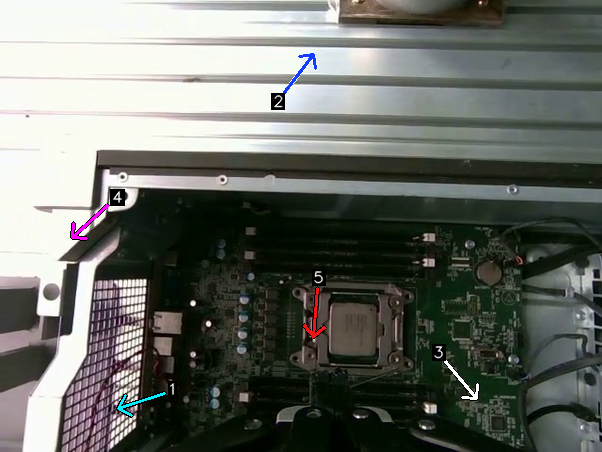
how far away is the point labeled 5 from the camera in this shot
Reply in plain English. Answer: The camera is 309 millimetres from the point labeled 5.
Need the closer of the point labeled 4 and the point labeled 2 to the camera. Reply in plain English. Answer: The point labeled 4 is closest.
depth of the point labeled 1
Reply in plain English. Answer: Around 251 millimetres.
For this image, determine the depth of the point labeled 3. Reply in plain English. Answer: 306 millimetres, roughly.
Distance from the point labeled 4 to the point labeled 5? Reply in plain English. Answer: 196 millimetres or so.
